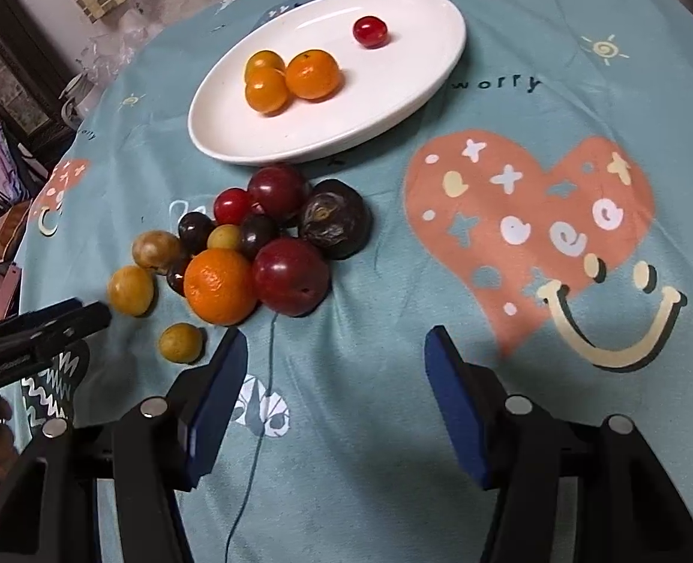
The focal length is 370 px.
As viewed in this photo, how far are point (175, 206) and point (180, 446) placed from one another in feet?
0.88

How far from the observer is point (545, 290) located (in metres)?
0.16

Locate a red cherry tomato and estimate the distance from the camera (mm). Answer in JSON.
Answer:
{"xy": [371, 30], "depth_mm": 266}

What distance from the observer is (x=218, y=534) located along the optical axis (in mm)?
162

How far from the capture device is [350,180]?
0.767 ft

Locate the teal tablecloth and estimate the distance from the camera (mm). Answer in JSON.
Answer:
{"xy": [563, 394], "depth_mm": 140}

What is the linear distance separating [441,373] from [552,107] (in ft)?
0.64

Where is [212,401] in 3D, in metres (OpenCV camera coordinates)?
(-0.033, 0.031, 0.085)

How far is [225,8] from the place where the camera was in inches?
19.32

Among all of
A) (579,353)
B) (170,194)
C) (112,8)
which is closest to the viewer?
(579,353)

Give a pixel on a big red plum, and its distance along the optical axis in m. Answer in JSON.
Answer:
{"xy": [291, 284], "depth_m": 0.185}

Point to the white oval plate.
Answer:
(404, 89)

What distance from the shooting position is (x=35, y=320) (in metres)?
0.21

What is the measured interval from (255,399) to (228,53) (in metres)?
0.34

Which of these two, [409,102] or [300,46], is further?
[300,46]

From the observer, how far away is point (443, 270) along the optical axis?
185 mm

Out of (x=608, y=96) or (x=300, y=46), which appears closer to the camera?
(x=608, y=96)

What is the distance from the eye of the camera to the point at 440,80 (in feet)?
0.66

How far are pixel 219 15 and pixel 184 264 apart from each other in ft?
1.69

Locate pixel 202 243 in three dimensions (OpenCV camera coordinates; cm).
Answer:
(-10.0, -2.5, 24.1)

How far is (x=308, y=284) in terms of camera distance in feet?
0.62
